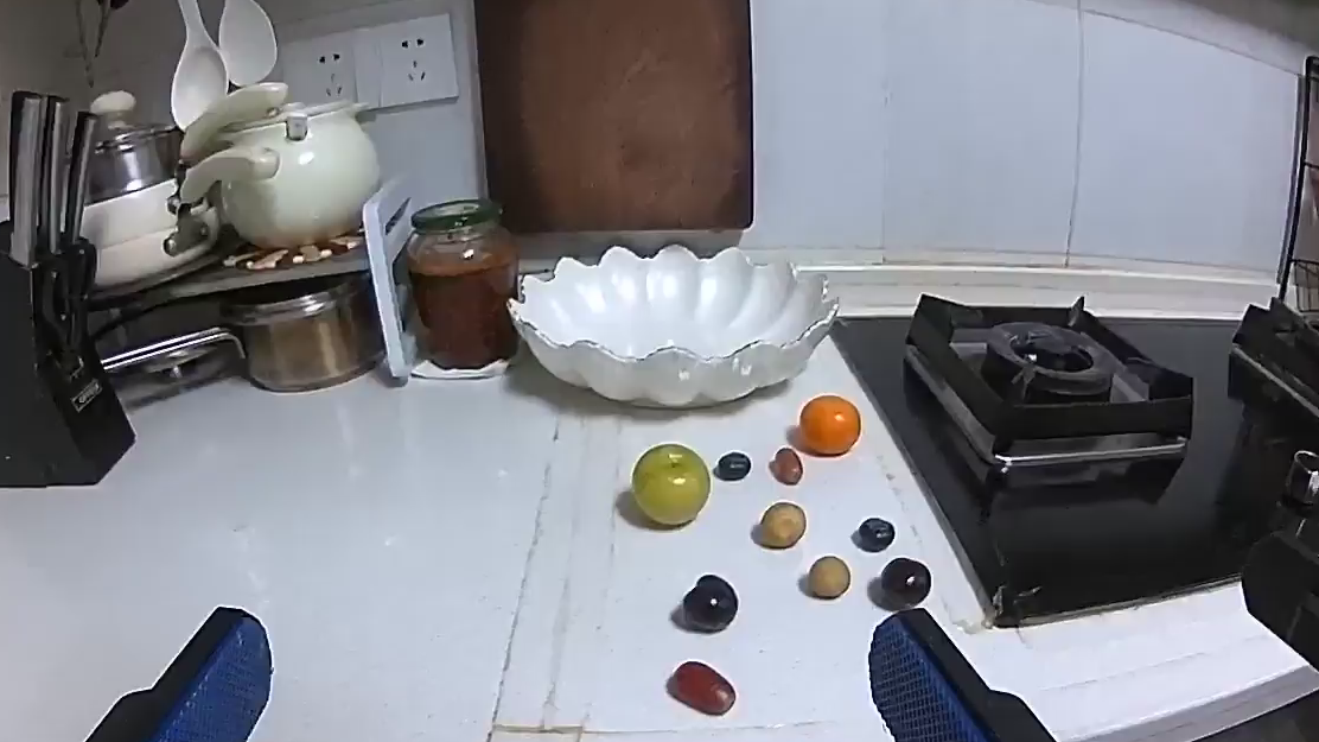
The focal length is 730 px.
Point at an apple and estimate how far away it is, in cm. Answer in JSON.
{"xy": [670, 484], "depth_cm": 42.3}
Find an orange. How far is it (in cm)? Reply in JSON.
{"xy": [830, 425], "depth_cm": 48.7}
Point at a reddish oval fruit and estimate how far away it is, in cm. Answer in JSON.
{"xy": [703, 686], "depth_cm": 31.3}
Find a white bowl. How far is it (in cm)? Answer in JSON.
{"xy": [674, 330], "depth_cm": 70.9}
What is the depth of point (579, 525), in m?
0.45
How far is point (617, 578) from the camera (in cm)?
40.5
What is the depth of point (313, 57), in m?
0.69
